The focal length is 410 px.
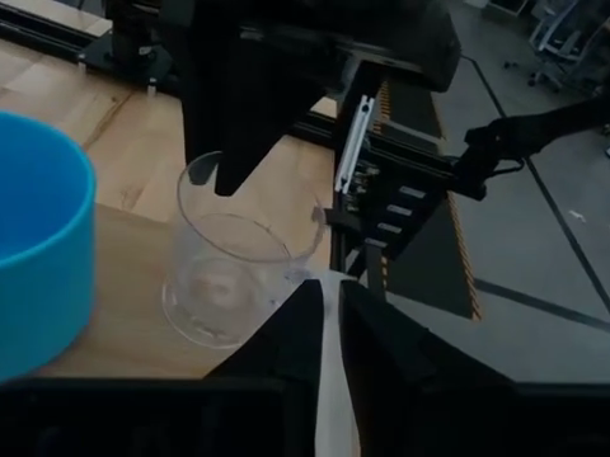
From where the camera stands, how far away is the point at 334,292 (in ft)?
0.92

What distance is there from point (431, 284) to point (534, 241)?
100.0cm

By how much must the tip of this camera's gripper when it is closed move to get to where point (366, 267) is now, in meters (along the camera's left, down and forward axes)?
(-0.032, 0.005, 0.159)

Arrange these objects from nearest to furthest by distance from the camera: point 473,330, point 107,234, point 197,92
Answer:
point 197,92, point 107,234, point 473,330

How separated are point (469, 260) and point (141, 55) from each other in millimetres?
1844

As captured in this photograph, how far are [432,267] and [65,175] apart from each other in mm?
1890

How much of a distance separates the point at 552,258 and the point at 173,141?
2.42m

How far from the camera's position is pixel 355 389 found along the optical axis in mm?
89

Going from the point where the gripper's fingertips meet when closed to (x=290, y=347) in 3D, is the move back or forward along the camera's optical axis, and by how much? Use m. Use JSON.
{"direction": "back", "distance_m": 0.041}

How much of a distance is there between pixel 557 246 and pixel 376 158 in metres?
2.28

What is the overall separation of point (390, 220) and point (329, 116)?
0.22 m

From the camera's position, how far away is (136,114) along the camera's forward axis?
0.60 m

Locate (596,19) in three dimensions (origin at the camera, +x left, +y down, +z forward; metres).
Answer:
(-2.969, -2.129, 4.236)

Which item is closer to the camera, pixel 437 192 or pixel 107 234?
pixel 107 234

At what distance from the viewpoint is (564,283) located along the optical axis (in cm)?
222.1

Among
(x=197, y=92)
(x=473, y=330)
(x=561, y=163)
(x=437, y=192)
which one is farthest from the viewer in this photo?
(x=561, y=163)

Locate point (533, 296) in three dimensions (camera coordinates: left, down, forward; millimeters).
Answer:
(-1127, 337, 2044)

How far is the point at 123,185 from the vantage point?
1.615ft

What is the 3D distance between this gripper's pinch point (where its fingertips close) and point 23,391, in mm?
82

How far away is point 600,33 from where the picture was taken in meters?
4.22

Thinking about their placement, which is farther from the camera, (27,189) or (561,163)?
(561,163)

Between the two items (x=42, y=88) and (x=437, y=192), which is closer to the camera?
(x=42, y=88)

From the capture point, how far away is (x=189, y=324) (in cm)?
23.0

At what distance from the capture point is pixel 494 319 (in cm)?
181.8

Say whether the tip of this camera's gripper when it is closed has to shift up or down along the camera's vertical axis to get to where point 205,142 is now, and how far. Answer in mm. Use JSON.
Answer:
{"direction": "up", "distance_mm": 64}

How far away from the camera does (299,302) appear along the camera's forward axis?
0.292 feet

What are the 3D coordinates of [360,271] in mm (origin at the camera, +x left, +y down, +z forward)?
(-38, 29, 285)
